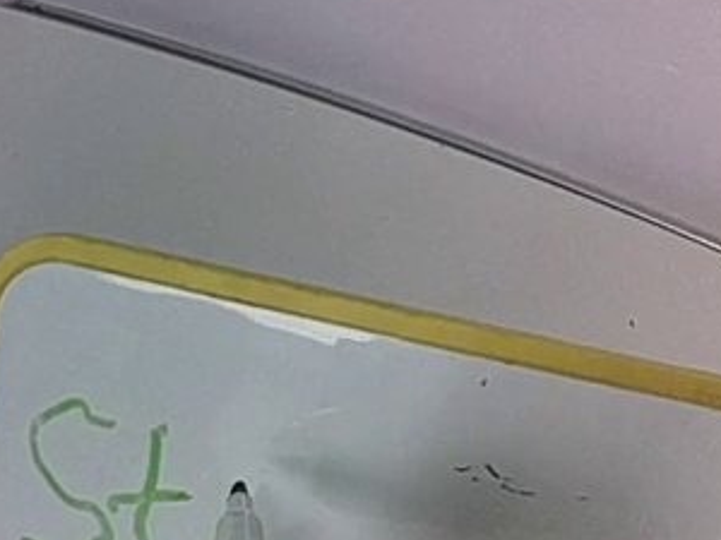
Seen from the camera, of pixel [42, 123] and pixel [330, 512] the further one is pixel [42, 123].
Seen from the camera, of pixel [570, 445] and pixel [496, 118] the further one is pixel [496, 118].
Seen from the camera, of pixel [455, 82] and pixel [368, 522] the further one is pixel [455, 82].
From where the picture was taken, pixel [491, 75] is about 577 millimetres away.
